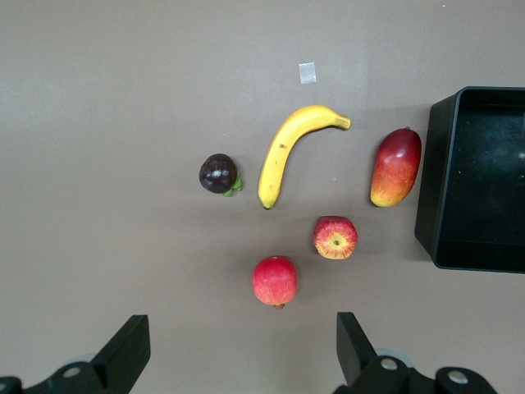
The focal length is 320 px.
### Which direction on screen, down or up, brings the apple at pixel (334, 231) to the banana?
Up

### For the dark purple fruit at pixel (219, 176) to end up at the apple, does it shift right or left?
Right

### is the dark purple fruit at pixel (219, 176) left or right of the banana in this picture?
Left

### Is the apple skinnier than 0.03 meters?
No

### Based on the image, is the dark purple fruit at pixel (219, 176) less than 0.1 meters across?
Yes

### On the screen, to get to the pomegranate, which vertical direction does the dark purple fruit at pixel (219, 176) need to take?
Down

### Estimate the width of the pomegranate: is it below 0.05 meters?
No

